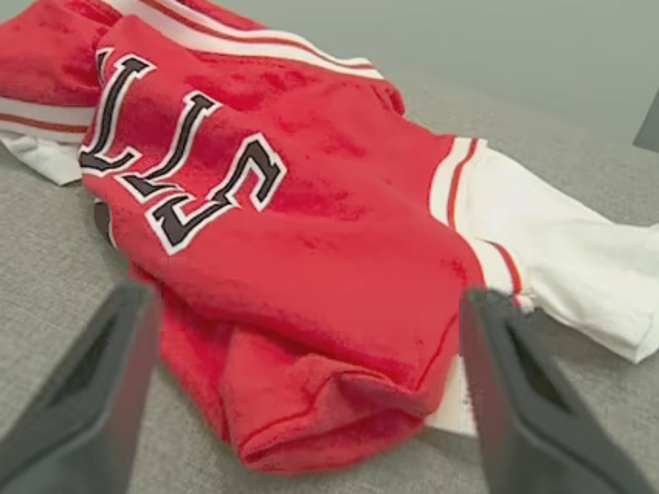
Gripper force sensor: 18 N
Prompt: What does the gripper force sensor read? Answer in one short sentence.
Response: The gripper force sensor reads 18 N.

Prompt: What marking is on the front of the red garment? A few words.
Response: Black letters with white outlines

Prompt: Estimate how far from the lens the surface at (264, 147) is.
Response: About 28.2 centimetres.

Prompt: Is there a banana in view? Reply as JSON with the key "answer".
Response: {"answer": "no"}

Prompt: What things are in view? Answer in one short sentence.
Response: A red and white garment lies on a grey surface between two dark gripper fingers.

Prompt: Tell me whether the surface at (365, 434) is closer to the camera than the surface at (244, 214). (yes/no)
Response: Yes.

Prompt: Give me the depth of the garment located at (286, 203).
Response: About 27.8 centimetres.

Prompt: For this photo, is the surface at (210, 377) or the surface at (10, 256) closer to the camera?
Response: The surface at (210, 377).

